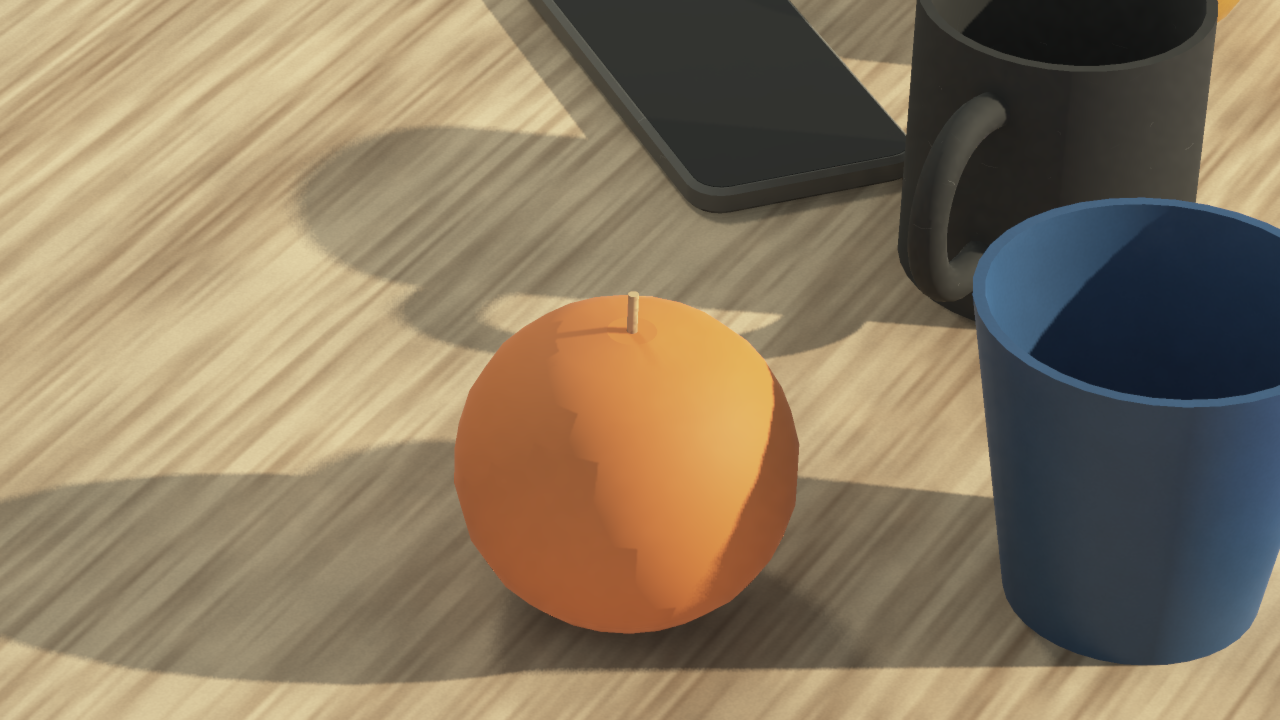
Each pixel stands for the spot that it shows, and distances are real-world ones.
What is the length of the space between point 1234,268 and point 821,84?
219 mm

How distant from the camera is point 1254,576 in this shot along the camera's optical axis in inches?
43.37

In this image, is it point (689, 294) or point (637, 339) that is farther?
point (689, 294)

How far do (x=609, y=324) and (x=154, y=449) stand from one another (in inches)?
5.69

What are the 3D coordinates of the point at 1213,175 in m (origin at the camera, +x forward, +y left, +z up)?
(1.294, -0.159, 0.051)

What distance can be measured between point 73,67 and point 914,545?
317 mm

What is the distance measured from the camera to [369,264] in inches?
48.88

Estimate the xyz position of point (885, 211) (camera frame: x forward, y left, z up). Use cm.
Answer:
(127.3, -6.7, 4.1)

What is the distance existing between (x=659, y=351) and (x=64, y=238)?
235 mm

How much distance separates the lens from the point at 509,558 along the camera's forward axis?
108.2 centimetres

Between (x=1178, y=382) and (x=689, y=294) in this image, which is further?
(x=689, y=294)

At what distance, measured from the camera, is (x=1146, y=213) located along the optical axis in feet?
3.681

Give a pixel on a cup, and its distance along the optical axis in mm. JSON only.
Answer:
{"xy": [1124, 475], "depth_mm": 1066}

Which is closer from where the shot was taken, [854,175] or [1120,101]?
[1120,101]

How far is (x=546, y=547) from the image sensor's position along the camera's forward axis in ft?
3.517

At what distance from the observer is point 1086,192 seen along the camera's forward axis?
3.937 feet

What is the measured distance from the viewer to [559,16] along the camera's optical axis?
1.341m

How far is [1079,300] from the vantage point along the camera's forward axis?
1.128m
